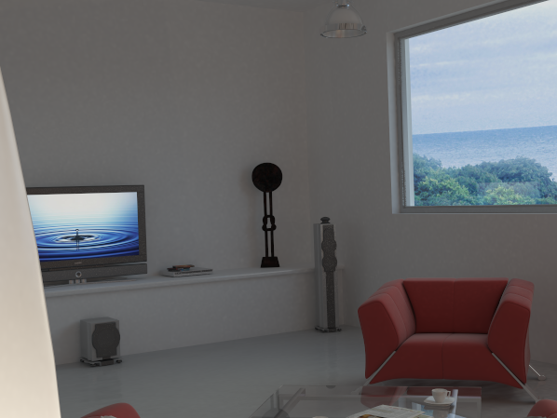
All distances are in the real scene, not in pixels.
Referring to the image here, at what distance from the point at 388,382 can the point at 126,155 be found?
12.1ft

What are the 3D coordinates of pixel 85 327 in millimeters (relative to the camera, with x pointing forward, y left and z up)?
(7321, 1682, -1032)

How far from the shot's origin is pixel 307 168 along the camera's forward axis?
9435 millimetres

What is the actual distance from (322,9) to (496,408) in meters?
5.25

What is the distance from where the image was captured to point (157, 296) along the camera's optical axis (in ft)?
25.8

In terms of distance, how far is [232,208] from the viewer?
29.3 feet

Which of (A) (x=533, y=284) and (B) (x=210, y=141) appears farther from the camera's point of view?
(B) (x=210, y=141)

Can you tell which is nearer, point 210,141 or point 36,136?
point 36,136

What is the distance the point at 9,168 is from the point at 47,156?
7.66m

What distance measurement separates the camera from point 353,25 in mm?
6470

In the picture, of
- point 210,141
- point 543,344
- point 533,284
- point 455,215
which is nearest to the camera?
point 533,284

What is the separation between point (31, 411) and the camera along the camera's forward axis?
1.79 ft

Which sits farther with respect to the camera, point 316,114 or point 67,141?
point 316,114

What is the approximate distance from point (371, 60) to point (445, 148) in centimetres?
134

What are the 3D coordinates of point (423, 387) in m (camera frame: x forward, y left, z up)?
(4.66, -0.82, -1.01)

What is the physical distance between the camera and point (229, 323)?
8236mm

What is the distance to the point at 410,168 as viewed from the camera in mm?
8089

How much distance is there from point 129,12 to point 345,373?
14.0 feet

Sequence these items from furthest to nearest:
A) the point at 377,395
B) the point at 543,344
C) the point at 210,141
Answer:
the point at 210,141, the point at 543,344, the point at 377,395

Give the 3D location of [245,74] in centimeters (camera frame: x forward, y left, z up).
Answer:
(902, 36, 146)

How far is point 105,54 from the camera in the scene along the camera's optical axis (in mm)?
8221

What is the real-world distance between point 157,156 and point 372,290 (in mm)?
2590

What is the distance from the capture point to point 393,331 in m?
5.56
